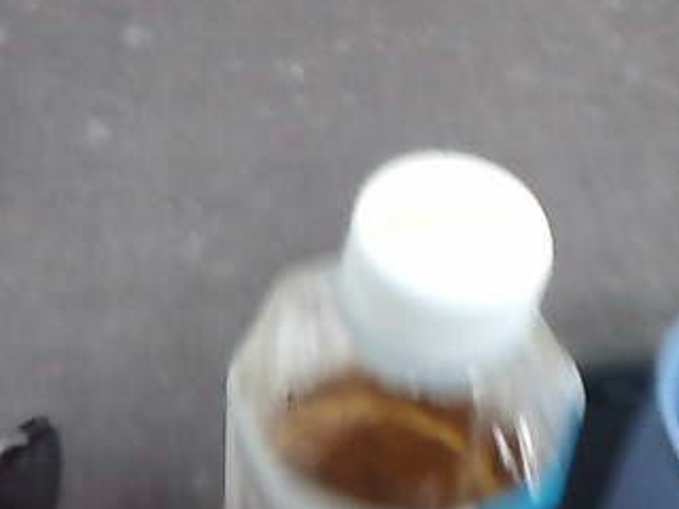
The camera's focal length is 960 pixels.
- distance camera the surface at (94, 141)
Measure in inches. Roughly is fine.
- 17 in
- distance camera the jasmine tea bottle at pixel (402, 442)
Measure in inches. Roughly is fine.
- 6 in
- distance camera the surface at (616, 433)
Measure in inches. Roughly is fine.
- 14 in
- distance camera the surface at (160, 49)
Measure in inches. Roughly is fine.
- 19 in
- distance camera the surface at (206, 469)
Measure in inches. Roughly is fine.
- 14 in
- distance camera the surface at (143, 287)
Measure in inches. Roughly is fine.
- 16 in
